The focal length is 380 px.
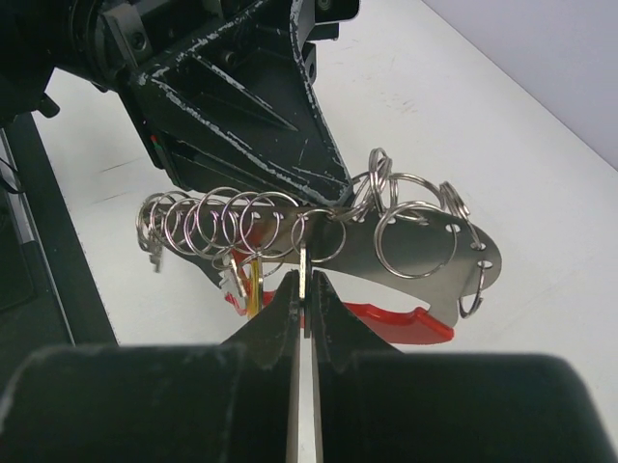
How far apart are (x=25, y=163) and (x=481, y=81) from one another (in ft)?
2.200

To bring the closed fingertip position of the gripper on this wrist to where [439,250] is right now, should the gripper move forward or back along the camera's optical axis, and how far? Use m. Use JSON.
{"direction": "back", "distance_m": 0.019}

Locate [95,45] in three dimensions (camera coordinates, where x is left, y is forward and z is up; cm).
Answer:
(10.1, 17.6, 9.0)

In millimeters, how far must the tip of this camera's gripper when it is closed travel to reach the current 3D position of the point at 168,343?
255

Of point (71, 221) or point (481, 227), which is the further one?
point (481, 227)

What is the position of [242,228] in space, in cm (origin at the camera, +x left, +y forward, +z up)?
(2.5, 14.2, 0.3)

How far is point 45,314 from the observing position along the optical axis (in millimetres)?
345

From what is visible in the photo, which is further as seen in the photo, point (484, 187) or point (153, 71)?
point (484, 187)

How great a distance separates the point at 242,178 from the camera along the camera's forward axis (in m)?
0.143

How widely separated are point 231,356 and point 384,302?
0.383 meters

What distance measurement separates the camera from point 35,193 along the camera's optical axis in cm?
41.0

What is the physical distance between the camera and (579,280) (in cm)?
45.6

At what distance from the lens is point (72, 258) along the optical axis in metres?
0.380

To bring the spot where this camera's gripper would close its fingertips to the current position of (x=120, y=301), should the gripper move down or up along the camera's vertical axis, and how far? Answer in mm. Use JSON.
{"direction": "down", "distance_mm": 46}

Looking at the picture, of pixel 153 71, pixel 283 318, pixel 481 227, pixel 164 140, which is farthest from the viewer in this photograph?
pixel 481 227

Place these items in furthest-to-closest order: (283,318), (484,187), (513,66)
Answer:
(513,66) → (484,187) → (283,318)

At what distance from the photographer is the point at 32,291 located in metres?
0.351

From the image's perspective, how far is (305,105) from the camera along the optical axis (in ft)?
0.472

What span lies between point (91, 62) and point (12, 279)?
27.0 cm

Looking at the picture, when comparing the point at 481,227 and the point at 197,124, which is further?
the point at 481,227

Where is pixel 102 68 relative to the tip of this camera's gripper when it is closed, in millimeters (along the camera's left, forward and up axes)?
(99, 32, 99)

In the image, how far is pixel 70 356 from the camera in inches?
1.31

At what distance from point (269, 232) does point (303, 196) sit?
2.3 centimetres

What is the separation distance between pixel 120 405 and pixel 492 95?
2.319 feet

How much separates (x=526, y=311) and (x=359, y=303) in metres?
0.196

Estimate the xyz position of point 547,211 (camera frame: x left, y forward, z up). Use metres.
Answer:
(-0.321, 0.504, 0.033)

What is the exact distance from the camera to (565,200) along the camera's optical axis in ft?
1.702
